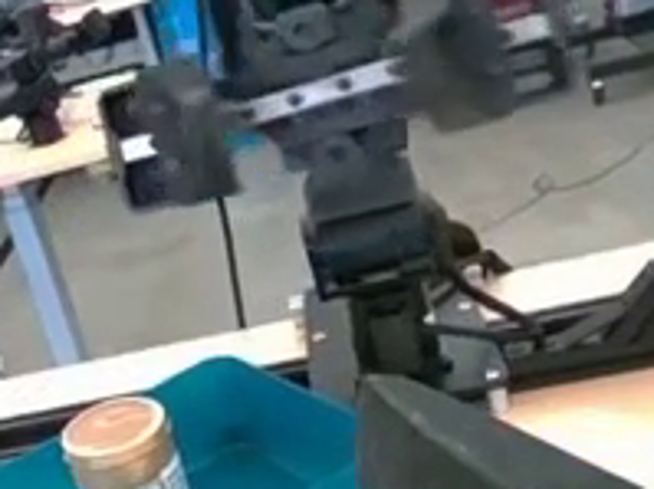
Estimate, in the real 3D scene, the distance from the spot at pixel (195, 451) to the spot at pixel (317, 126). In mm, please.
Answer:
336 mm
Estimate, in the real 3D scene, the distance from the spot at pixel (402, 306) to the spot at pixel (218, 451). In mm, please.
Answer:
155 mm
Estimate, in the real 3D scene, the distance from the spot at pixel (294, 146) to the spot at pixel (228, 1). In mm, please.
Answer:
68 mm
